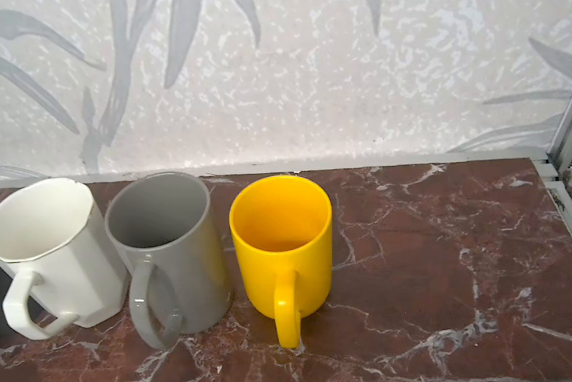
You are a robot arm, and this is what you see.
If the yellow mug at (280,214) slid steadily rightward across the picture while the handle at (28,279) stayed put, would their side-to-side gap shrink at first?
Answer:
no
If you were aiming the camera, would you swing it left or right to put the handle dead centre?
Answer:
left
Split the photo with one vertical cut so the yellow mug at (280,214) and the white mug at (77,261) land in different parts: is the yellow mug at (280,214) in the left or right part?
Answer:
right
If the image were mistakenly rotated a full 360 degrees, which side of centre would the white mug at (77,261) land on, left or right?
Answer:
left
